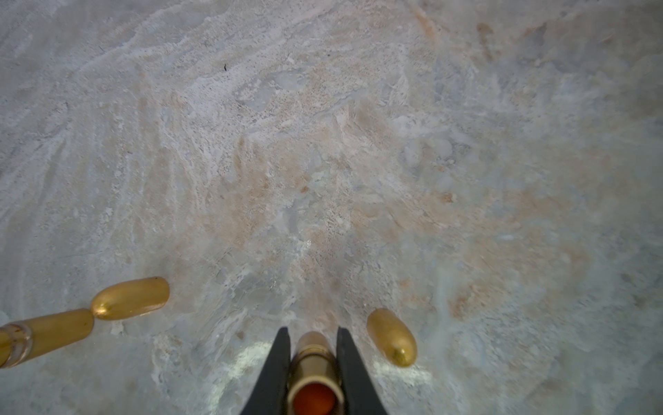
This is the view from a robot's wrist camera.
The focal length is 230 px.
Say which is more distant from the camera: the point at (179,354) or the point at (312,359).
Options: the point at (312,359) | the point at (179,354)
the point at (179,354)
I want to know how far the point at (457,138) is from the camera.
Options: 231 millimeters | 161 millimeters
161 millimeters
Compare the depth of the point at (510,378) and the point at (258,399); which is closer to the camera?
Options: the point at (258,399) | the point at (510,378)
the point at (258,399)
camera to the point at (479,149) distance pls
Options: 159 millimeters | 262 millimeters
159 millimeters
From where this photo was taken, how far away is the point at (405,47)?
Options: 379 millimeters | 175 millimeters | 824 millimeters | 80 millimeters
175 millimeters
